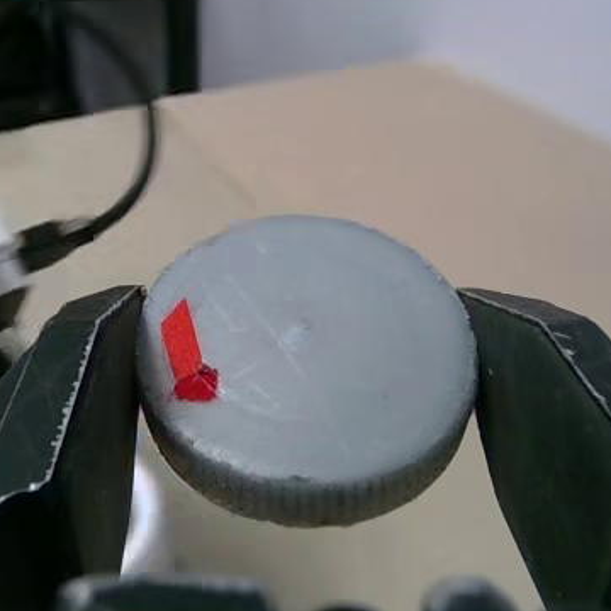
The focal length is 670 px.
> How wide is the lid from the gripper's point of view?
1.8 inches.
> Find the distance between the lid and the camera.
3.4 inches.
